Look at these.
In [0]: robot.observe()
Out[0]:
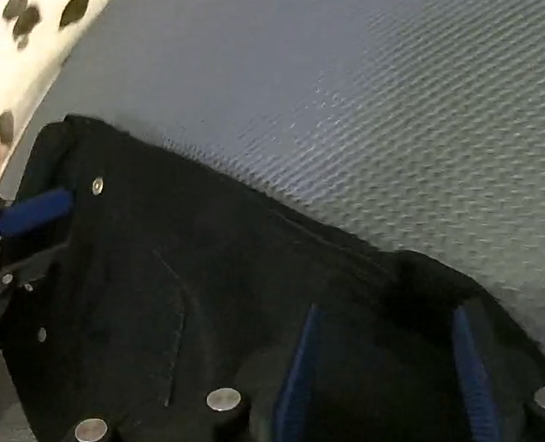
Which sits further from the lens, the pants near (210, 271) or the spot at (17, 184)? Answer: the spot at (17, 184)
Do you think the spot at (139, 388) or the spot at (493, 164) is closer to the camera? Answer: the spot at (493, 164)
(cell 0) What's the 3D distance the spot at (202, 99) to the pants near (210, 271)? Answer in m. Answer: 0.133 m
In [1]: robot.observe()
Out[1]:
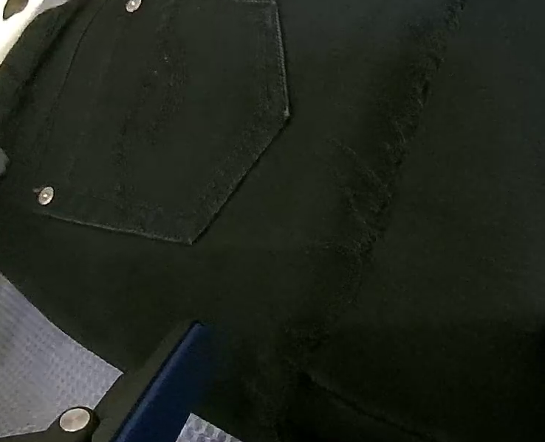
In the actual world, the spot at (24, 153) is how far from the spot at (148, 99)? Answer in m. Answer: 0.099 m
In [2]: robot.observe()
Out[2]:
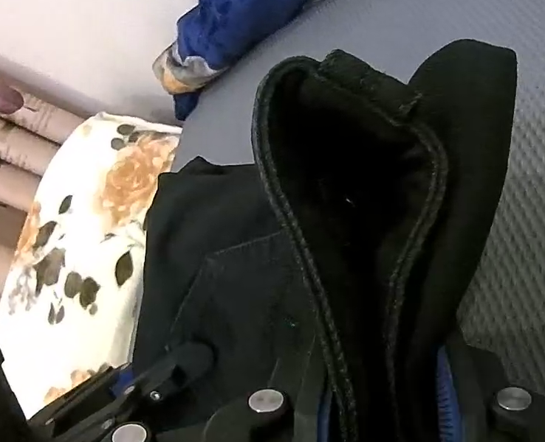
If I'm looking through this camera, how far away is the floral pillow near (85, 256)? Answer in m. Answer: 0.716 m
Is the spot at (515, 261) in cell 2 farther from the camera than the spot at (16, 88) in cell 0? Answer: nope
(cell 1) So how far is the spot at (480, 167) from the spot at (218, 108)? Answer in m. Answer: 0.101 m
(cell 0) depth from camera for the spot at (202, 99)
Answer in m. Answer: 0.281 m
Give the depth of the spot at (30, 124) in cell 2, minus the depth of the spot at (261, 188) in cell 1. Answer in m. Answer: 0.816 m
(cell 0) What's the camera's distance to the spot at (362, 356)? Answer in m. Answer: 0.143 m
